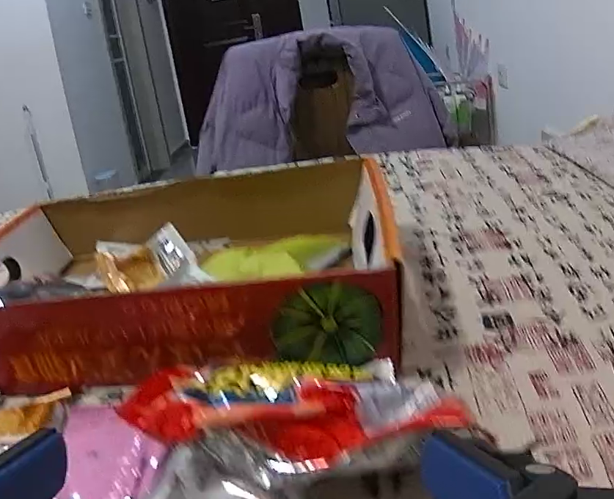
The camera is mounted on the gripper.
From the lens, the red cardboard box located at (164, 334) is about twenty-eight centimetres away.
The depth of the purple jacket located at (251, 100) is one hundred twenty-six centimetres.
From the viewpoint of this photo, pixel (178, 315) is twenty-eight centimetres away.
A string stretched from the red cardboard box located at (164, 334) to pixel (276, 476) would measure twelve centimetres.
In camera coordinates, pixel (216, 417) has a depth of nineteen centimetres.
